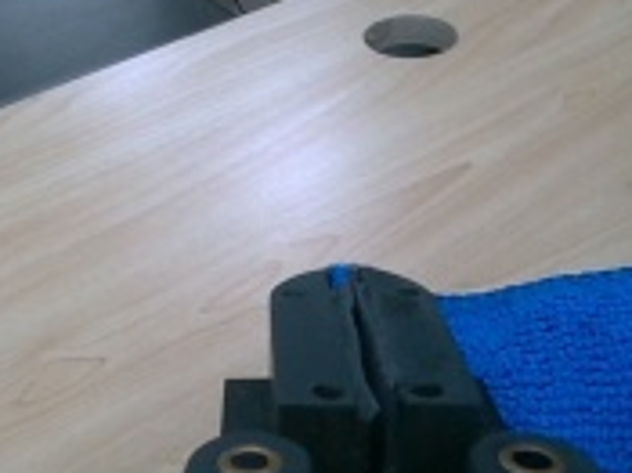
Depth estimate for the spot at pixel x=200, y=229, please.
The camera's distance to the spot at pixel x=200, y=229 comes out to 0.310m.
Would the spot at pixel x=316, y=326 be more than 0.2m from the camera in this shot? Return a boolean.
false
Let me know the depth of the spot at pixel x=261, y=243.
The camera sees the spot at pixel x=261, y=243 at a depth of 0.301m.
